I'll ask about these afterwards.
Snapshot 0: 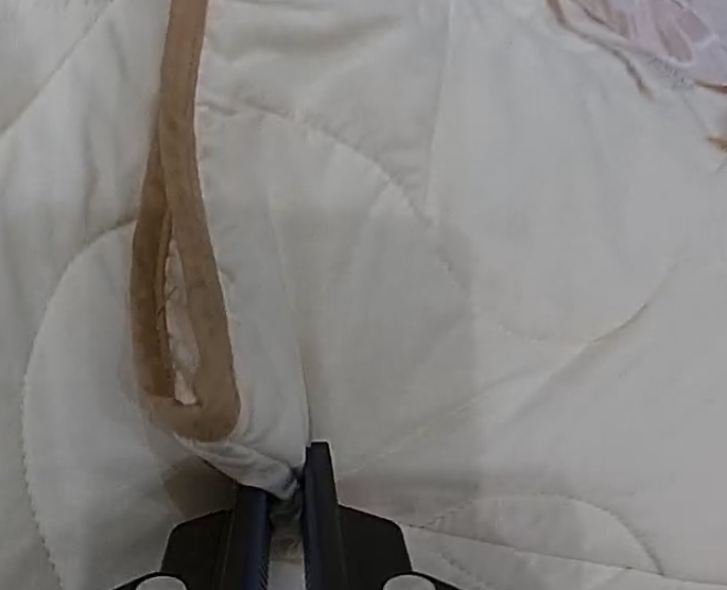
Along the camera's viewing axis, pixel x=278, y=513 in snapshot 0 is 10.9 cm out.
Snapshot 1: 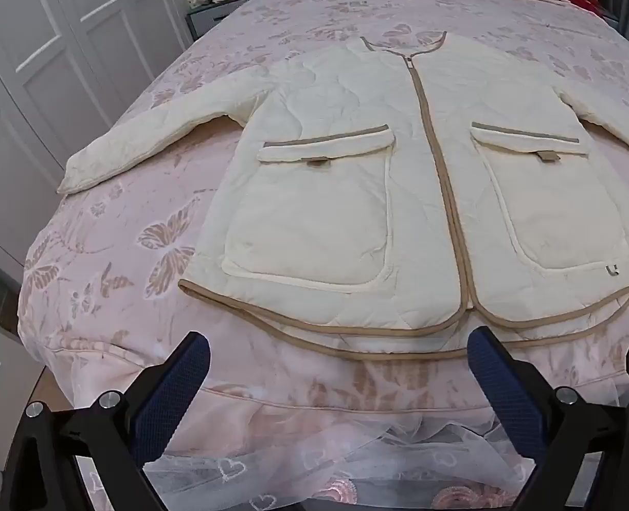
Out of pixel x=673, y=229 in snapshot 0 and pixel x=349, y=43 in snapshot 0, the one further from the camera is pixel x=673, y=229 in snapshot 0.
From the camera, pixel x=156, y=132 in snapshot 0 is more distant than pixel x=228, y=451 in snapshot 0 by 2.2 cm.
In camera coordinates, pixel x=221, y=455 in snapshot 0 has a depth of 10.6 cm.
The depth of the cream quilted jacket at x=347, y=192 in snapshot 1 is 30.1 cm.
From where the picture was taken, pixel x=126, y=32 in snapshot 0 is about 13.6 cm away.
